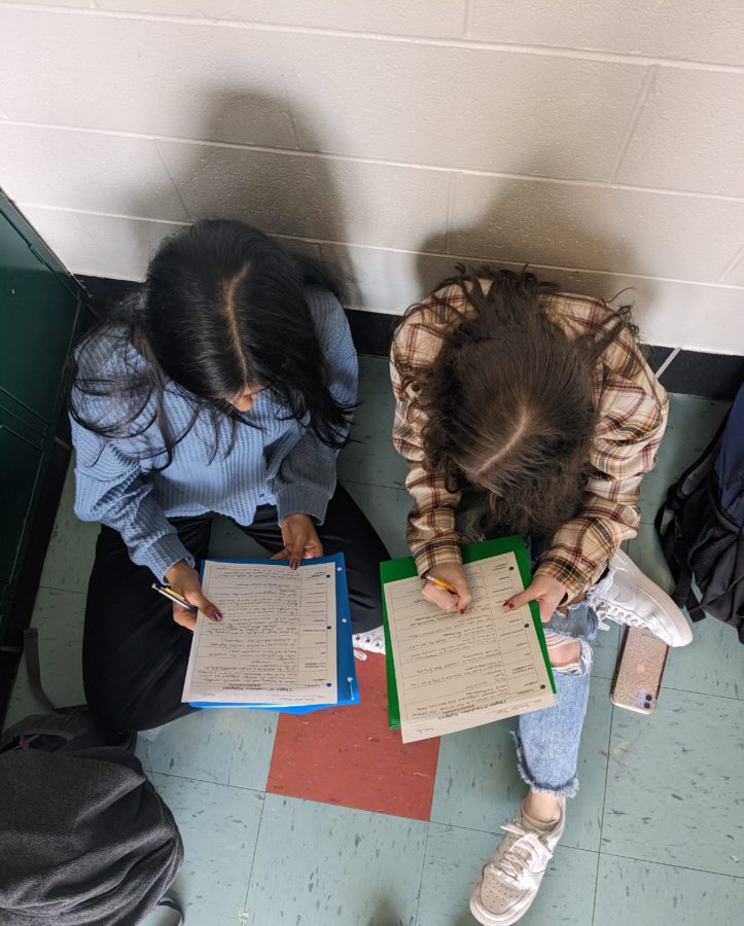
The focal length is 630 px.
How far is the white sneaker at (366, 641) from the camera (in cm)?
150.6
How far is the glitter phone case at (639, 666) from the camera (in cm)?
147.2
